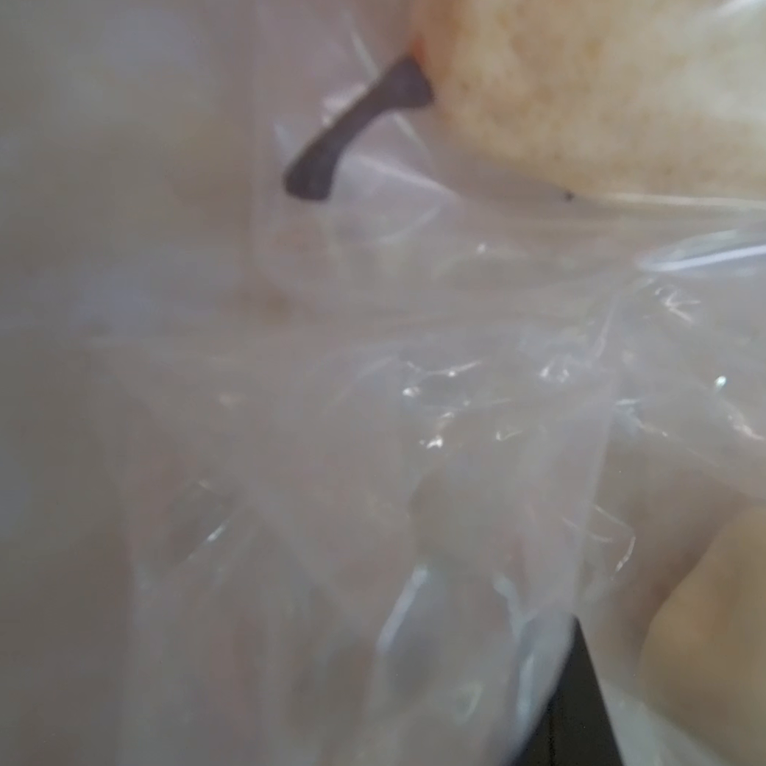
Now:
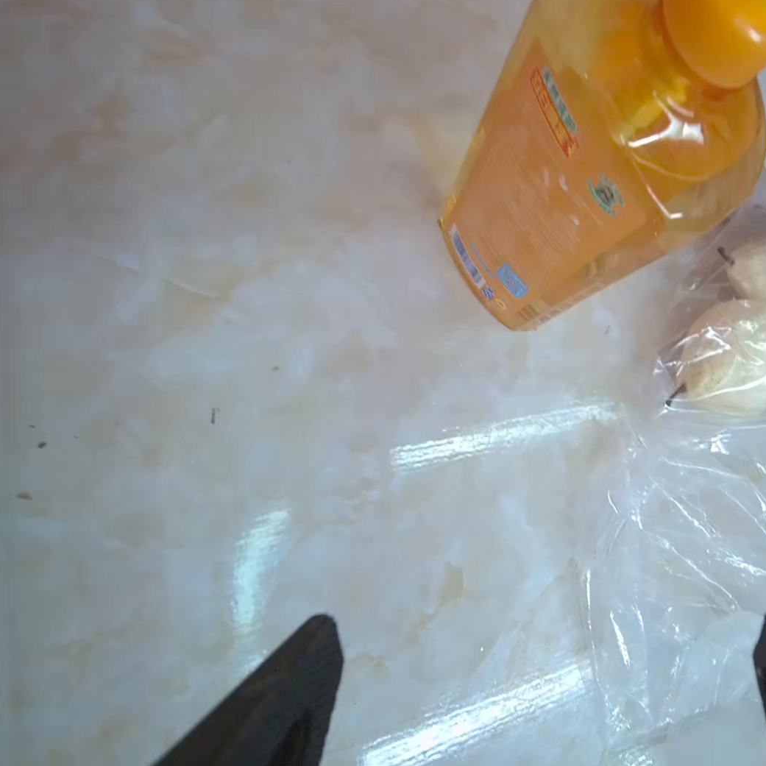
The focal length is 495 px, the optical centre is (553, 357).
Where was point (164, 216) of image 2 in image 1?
out of view
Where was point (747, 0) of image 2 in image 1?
out of view
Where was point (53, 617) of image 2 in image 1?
out of view
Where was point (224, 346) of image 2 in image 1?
out of view
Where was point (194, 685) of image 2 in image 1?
out of view
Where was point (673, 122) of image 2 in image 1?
out of view
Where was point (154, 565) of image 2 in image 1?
out of view
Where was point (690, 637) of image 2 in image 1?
out of view
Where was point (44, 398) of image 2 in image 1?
out of view
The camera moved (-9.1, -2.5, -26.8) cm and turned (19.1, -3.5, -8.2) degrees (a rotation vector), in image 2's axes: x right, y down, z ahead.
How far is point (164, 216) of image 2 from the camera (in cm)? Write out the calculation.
Same point in image 1: out of view, so can't triangulate
Depth ≈ 26.1 cm
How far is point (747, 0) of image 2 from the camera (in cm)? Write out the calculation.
Same point in image 1: out of view, so can't triangulate
Depth ≈ 12.3 cm
